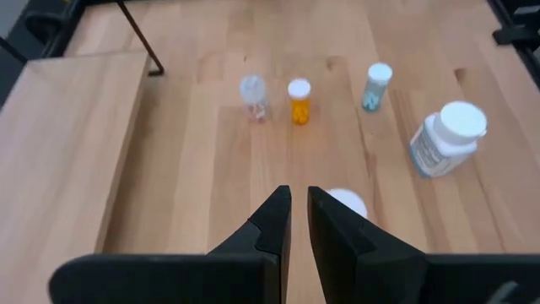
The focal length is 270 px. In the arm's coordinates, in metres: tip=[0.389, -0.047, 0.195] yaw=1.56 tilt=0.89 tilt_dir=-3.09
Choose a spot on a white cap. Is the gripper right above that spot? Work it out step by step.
White cap: pixel (460, 123)
Where the gripper would land: (299, 272)
Offset right in the picture: about 0.152 m
Offset up in the picture: about 0.111 m
Picture right, in the arm's axes = (cos(yaw), sin(yaw)) = (cos(1.56), sin(1.56)) = (0.011, 1.000)
Picture up, in the arm's axes = (-sin(yaw), cos(yaw)) = (-1.000, 0.011)
Move = offset right * picture right + offset up * picture up = 0.152 * (0.011, 1.000) + 0.111 * (-1.000, 0.011) = (-0.109, 0.153) m
Target = tip + move = (0.389, -0.047) + (-0.109, 0.153) = (0.280, 0.106) m
Length of the move = sqrt((-0.109)^2 + 0.153^2) = 0.188 m
Lined up (within 0.02 m)? 0.188 >= 0.02, so no
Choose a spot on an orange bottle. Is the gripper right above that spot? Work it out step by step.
Orange bottle: pixel (299, 85)
Where the gripper would land: (299, 272)
Offset right in the picture: about 0.010 m
Offset up in the picture: about 0.189 m
Picture right, in the arm's axes = (cos(yaw), sin(yaw)) = (cos(1.56), sin(1.56)) = (0.011, 1.000)
Picture up, in the arm's axes = (-sin(yaw), cos(yaw)) = (-1.000, 0.011)
Move = offset right * picture right + offset up * picture up = 0.010 * (0.011, 1.000) + 0.189 * (-1.000, 0.011) = (-0.189, 0.012) m
Target = tip + move = (0.389, -0.047) + (-0.189, 0.012) = (0.200, -0.035) m
Length of the move = sqrt((-0.189)^2 + 0.012^2) = 0.189 m
Lined up (within 0.02 m)? 0.189 >= 0.02, so no
